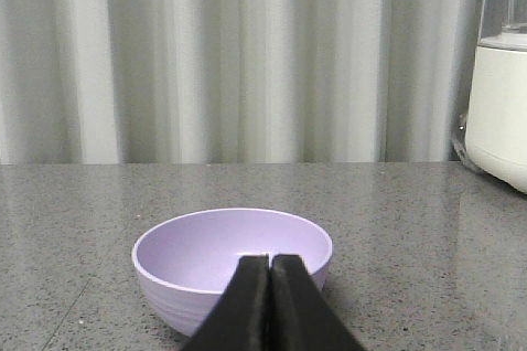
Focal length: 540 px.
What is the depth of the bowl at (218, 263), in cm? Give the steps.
True size ≈ 13.1 cm
Edges: (143, 290), (319, 227)
Size in pixels = √((319 − 143)² + (290 − 227)²) = 187 px
Distance = focal length × true size / size in pixels = 540 × 13.1 / 187 = 37.8 cm
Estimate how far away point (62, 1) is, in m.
0.749
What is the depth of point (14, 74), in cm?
75.3
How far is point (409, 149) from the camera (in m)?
0.819
